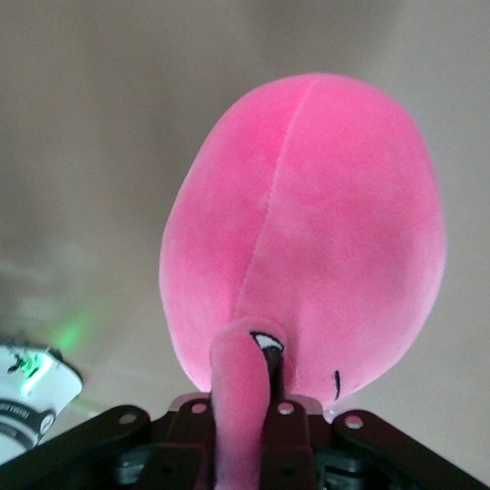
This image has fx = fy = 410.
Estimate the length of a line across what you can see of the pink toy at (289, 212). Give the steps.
Real size ≈ 14.8 cm
Edges: (253, 90), (344, 394)
Size in pixels = √((344 - 253)² + (394 - 90)²) = 317 px
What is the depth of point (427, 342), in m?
0.62
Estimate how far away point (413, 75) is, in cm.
40.0
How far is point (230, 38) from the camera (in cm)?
41.9
